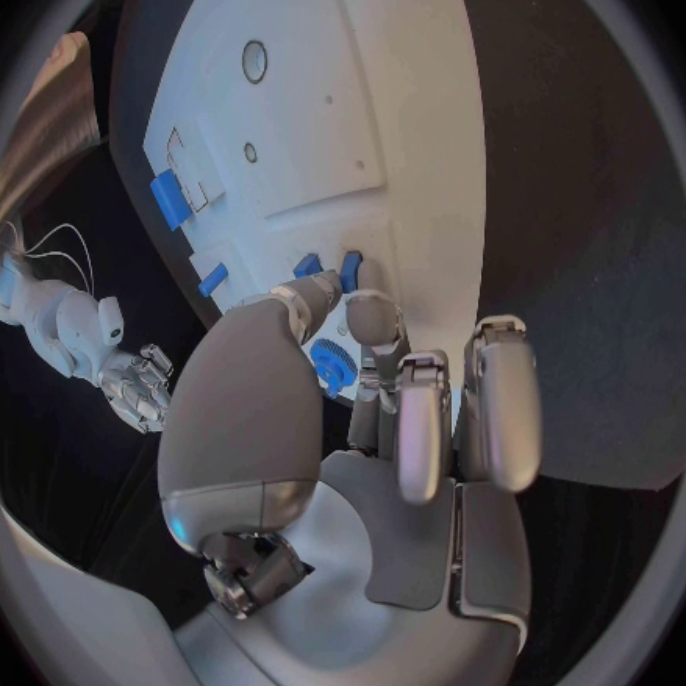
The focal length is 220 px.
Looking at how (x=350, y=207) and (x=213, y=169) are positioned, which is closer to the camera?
(x=350, y=207)

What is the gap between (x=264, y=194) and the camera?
5.23 inches

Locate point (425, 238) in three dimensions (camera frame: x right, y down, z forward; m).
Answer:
(0.047, -0.047, 0.108)

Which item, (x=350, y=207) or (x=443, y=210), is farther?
(x=350, y=207)

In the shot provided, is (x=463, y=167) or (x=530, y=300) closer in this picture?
(x=463, y=167)

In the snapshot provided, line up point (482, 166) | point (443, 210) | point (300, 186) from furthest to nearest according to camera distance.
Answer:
1. point (300, 186)
2. point (443, 210)
3. point (482, 166)

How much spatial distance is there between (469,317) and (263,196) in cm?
16.2

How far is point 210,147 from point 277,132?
9.2 cm

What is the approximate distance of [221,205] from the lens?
0.575ft

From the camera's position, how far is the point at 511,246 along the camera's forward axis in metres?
0.086

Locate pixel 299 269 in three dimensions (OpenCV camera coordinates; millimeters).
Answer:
(-31, -41, 142)

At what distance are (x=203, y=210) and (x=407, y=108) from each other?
23.2 centimetres

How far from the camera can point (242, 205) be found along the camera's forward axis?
16.1cm

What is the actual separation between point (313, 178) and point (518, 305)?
140mm

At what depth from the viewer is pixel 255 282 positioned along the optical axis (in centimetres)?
22.9

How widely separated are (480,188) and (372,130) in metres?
0.057

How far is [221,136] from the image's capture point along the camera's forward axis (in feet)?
0.387

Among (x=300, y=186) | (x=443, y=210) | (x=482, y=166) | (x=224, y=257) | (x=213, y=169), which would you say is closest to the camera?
(x=482, y=166)

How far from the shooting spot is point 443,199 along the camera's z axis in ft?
0.294

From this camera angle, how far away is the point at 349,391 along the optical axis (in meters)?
0.293

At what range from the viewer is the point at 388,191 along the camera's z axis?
3.96 inches

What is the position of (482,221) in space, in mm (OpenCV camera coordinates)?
(71, -49, 86)

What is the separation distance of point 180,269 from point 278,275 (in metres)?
0.382
